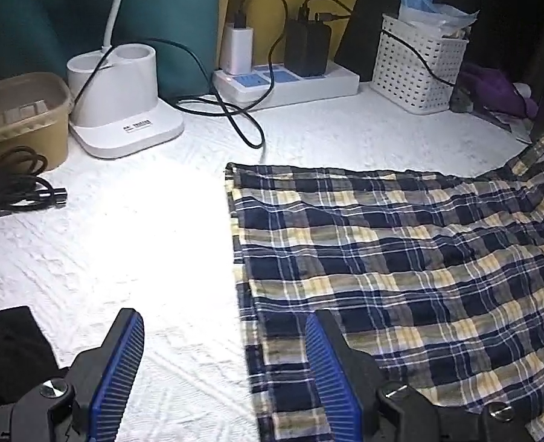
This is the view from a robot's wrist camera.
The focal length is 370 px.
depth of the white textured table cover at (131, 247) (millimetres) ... 231
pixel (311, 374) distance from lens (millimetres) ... 181
